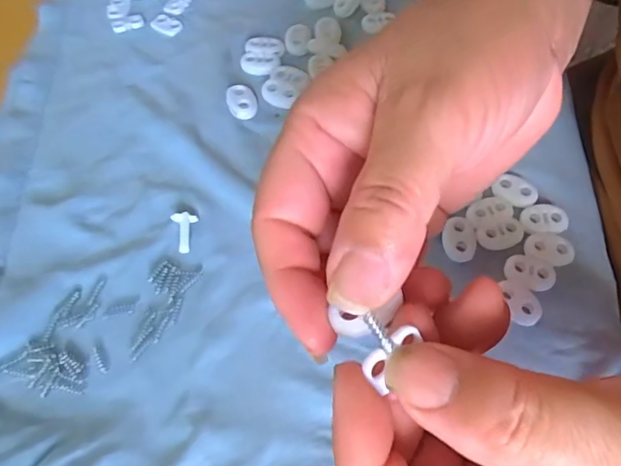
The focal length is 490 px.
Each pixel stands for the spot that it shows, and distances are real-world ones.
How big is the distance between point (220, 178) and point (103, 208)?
5.6cm

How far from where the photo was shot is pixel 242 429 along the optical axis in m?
0.188

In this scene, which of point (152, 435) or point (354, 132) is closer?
point (354, 132)

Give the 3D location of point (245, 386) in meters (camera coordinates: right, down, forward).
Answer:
(-0.025, 0.061, 0.197)

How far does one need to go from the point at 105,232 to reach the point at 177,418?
94mm

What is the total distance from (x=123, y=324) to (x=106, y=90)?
138 millimetres

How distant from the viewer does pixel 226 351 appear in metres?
0.205

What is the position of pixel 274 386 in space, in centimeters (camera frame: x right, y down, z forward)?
(-1.4, 6.1, 19.6)

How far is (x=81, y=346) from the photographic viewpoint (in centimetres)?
21.0

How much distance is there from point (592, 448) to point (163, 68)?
0.273 m

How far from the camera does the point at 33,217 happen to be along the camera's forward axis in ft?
0.789

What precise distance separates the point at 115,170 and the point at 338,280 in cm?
16.9

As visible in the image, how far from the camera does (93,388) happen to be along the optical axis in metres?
0.202

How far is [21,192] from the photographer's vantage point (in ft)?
0.815

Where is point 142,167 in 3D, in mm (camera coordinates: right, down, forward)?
(-82, -33, 253)

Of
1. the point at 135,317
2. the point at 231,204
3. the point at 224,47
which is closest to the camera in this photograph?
the point at 135,317

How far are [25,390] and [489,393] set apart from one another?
0.180 metres

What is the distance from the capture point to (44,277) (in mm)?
226

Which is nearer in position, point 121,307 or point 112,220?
point 121,307

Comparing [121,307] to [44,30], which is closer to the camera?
[121,307]

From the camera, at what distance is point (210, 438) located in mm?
188

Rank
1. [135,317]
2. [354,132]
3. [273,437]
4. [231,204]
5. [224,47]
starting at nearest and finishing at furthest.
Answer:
[354,132], [273,437], [135,317], [231,204], [224,47]

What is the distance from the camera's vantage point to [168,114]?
0.265m
